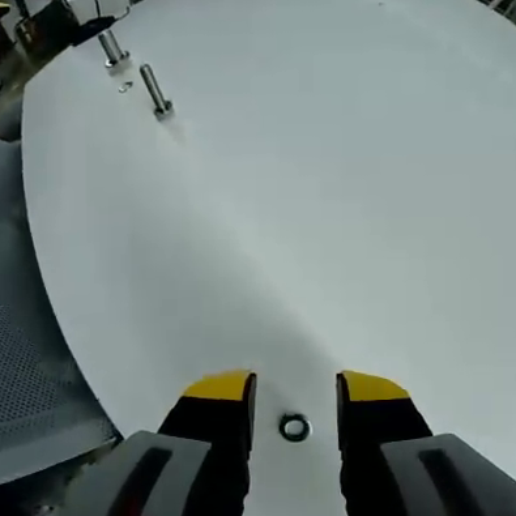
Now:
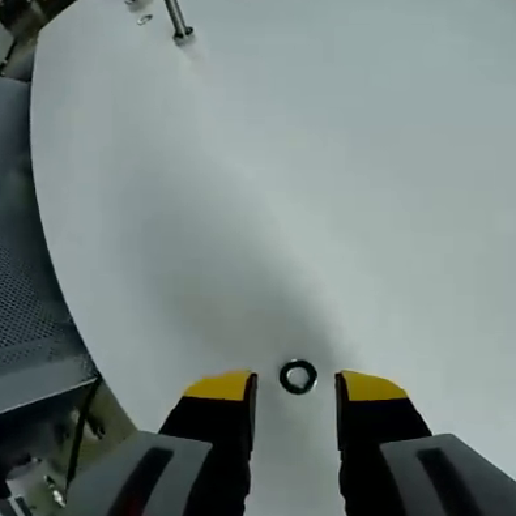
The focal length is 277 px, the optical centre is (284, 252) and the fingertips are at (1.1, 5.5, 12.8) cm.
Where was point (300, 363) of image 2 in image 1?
[297, 416]
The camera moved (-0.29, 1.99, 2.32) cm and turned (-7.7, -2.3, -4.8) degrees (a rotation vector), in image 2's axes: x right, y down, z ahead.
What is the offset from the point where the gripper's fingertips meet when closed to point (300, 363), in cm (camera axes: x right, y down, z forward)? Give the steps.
In image 1: (297, 416)
Lens distortion: too large to triangulate
Depth by eye ≈ 13.5 cm
Right of the camera ≈ 0.8 cm
Down from the camera ≈ 5.7 cm
From the fingertips = (right, down, depth) − fingertips = (0.8, 5.7, 13.5) − (1.1, 5.5, 12.8) = (-0.3, 0.2, 0.7) cm
Is that point where the fingertips would close? maybe
